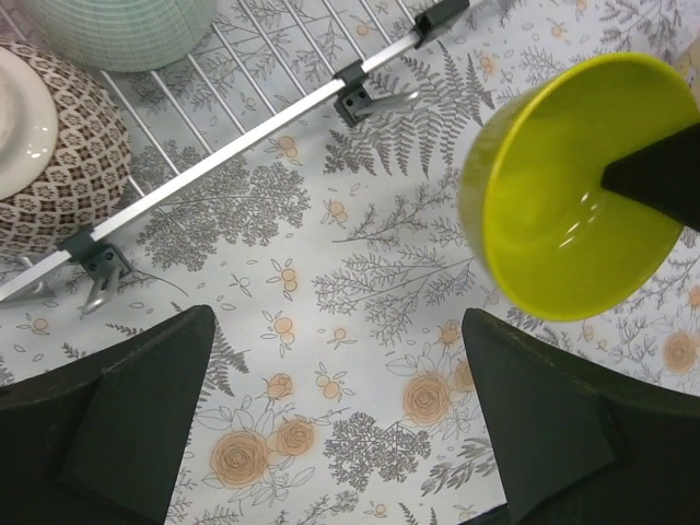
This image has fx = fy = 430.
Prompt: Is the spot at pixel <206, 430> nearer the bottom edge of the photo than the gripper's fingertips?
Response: Yes.

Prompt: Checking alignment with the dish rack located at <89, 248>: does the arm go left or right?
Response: Left.

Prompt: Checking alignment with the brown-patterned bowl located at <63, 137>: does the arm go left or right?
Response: Left.

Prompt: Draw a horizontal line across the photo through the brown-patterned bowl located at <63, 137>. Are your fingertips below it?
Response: Yes.

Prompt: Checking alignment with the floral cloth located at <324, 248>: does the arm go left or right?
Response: Left.

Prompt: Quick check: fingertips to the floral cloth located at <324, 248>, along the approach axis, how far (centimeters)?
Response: 13.1 cm.

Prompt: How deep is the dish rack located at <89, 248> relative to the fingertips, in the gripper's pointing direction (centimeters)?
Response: 6.4 cm.

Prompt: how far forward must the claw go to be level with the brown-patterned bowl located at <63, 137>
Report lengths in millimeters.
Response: 90 mm.

